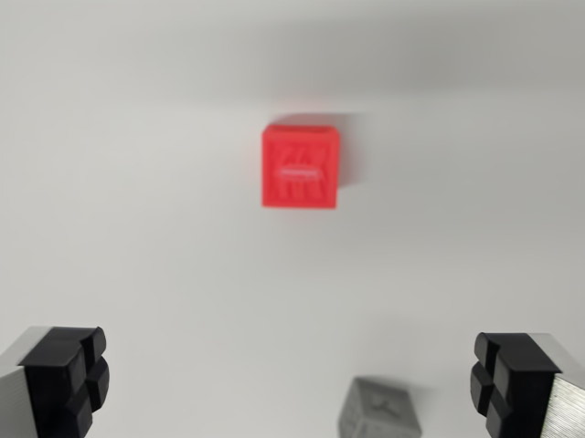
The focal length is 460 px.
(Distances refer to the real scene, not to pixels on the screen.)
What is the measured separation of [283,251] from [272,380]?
0.129 meters

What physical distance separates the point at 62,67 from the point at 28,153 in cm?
7.6

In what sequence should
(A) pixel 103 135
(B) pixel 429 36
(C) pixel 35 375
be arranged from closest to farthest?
1. (C) pixel 35 375
2. (B) pixel 429 36
3. (A) pixel 103 135

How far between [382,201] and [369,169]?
0.029 meters

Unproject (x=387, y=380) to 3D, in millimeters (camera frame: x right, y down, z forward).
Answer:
(81, 149, 434)

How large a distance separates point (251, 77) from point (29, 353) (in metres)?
0.297

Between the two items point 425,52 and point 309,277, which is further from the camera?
point 309,277

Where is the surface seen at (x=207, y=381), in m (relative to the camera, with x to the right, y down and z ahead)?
(-0.087, 0.152, 0.436)

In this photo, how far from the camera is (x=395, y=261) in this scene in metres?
0.399

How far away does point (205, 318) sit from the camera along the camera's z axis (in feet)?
1.367

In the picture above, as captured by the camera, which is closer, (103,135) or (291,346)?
(103,135)

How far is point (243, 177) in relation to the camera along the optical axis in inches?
14.92

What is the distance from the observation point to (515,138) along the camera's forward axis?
36.7cm

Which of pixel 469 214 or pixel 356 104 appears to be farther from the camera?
pixel 469 214

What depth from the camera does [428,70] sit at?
354mm

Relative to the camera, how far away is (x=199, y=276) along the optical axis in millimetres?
405

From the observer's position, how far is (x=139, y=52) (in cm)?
35.2

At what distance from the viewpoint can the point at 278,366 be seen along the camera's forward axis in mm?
431

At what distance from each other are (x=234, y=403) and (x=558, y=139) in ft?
1.198

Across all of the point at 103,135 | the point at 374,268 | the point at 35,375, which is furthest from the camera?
the point at 374,268

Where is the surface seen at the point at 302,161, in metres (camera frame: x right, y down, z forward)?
(0.001, -0.041, 0.323)

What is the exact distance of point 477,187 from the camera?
0.379 m

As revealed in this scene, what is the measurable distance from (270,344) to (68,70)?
28.1 centimetres
